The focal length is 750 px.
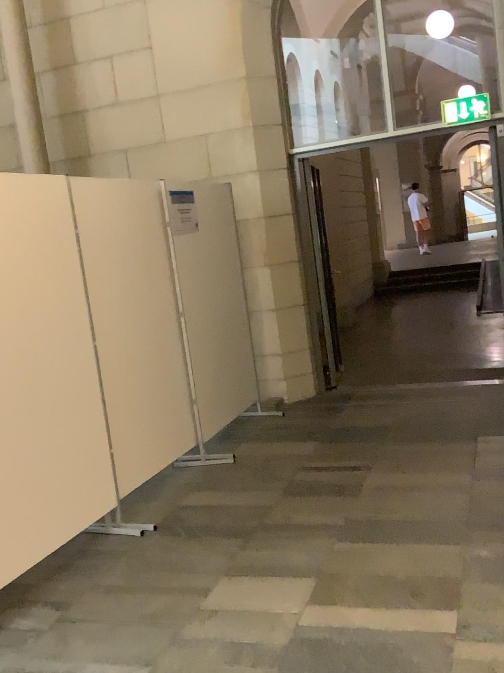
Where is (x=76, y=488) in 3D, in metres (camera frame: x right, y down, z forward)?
(-0.89, 0.77, 3.80)

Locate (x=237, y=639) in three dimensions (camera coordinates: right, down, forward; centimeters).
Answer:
(-6, 114, 283)

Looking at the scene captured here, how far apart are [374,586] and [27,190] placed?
2.39m

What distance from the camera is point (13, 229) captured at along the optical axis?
346cm

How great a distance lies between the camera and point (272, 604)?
120 inches

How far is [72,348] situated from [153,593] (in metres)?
1.29

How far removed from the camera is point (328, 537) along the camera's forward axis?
3639 millimetres

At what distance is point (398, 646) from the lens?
2644mm

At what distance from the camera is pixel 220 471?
4.87 metres

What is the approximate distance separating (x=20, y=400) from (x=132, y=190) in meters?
1.62

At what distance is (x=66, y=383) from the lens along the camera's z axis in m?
3.75

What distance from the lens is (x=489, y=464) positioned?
14.3 feet

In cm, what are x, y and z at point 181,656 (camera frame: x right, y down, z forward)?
(-26, 118, 276)

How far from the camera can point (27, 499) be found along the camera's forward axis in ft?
11.3

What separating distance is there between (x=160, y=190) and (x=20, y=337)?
168 centimetres

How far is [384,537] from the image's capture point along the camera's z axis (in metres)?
3.56
